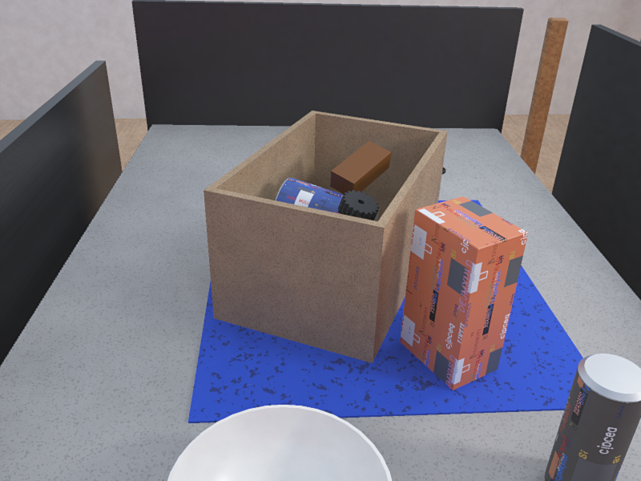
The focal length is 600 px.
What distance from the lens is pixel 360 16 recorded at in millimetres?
1224

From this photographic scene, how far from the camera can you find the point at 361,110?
1.32m

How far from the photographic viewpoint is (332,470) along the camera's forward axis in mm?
518

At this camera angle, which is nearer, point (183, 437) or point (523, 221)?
point (183, 437)

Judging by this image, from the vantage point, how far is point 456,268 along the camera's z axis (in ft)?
1.89

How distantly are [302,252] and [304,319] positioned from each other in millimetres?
87

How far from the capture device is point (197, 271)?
32.27 inches

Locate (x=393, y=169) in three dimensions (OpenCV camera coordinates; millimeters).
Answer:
(104, -102, 869)

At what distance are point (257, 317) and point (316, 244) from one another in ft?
0.44

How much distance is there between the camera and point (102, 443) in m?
0.56

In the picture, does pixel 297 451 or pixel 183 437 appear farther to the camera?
pixel 183 437

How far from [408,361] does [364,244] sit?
0.519ft

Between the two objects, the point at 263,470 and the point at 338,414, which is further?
the point at 338,414

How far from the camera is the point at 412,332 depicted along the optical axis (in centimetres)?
66.9

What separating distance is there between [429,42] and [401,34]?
0.06 meters

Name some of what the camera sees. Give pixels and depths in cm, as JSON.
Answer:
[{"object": "box", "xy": [460, 289], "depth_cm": 57.9}, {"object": "gear", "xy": [358, 205], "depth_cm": 68.0}, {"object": "block", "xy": [360, 168], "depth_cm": 75.2}]

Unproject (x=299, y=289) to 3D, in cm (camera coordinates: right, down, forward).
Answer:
(-2.3, 5.3, 65.5)

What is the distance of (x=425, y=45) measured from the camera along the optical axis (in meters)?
1.26
